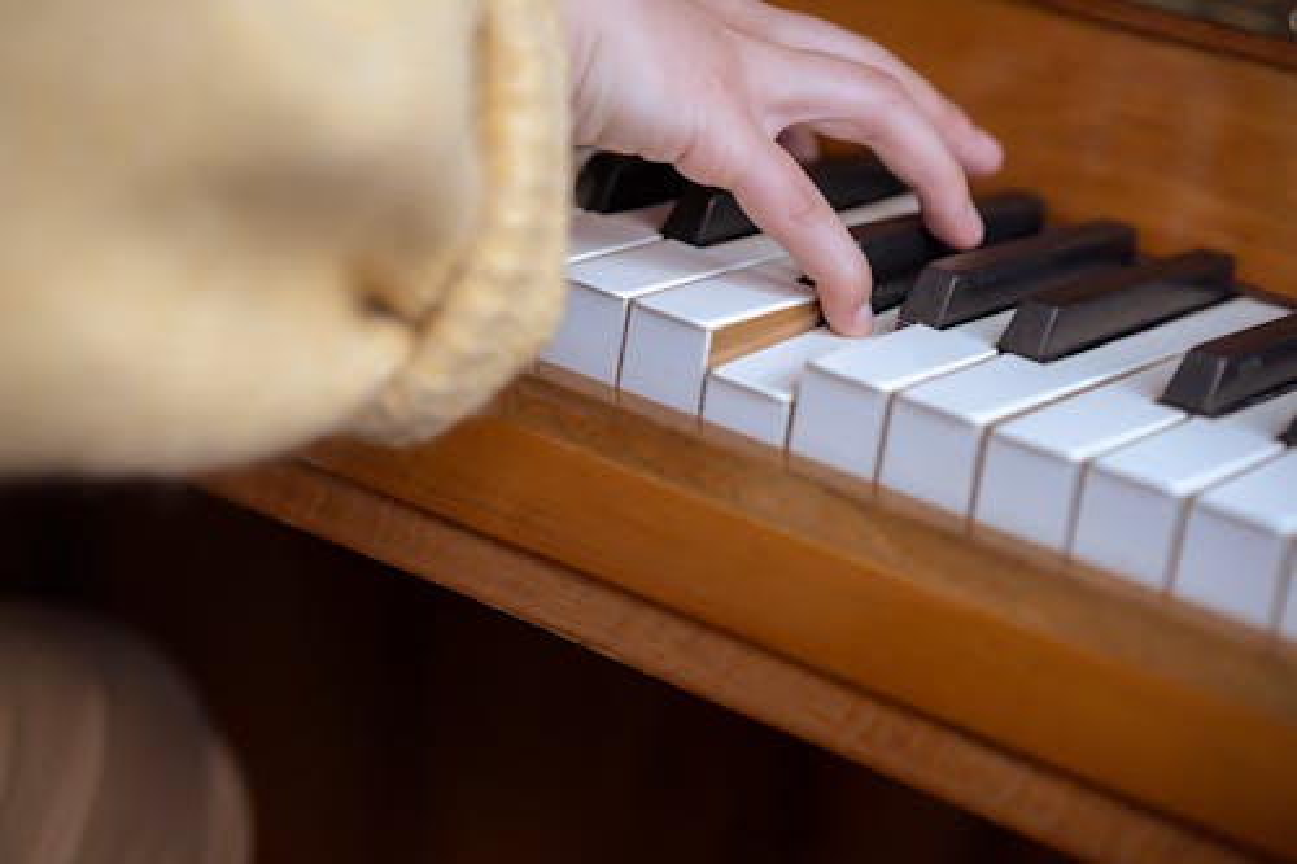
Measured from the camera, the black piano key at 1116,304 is 79 cm away.
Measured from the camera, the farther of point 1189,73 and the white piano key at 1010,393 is point 1189,73.
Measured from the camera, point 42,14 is 61 cm away.
